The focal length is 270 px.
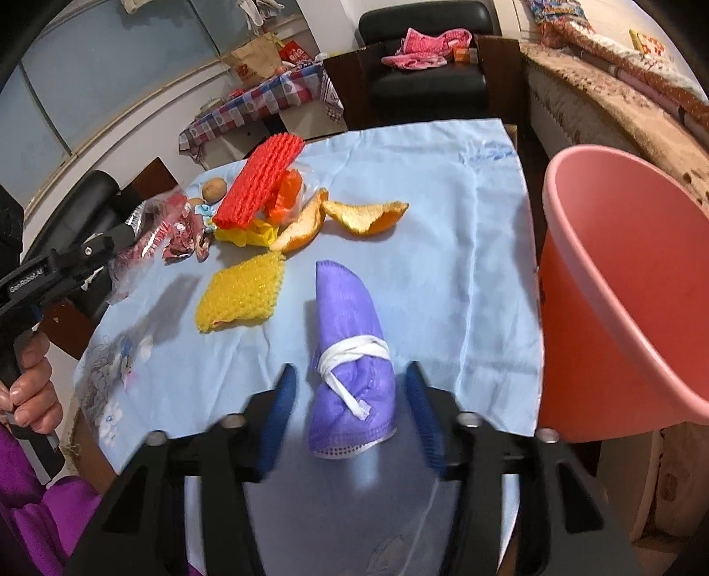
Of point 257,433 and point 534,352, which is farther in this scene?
point 534,352

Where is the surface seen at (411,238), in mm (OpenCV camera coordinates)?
(40, -43, 180)

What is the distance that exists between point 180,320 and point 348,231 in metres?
0.17

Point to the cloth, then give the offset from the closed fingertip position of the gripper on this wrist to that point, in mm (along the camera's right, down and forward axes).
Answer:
(443, 222), offset (63, -92, 49)

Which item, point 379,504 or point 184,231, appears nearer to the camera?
point 379,504

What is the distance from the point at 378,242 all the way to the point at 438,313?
0.07m

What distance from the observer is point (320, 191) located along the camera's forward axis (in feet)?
0.70

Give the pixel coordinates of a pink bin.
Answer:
(621, 288)

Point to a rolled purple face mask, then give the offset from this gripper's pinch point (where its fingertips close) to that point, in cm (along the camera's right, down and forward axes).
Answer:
(350, 328), offset (-0.2, -2.4, -0.2)

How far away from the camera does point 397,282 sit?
0.16m

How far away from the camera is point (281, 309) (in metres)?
0.18

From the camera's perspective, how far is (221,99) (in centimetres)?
146.9

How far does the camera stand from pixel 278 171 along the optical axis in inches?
7.26

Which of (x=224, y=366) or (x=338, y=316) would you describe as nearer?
(x=338, y=316)

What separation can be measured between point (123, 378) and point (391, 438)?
0.28m

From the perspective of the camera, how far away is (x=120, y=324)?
26.0 cm

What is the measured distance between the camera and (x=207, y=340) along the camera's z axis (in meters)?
0.19

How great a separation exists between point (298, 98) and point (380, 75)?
1.468ft

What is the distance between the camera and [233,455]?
0.203 feet

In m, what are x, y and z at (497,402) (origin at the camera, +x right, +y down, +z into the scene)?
(0.063, 0.044, 0.101)
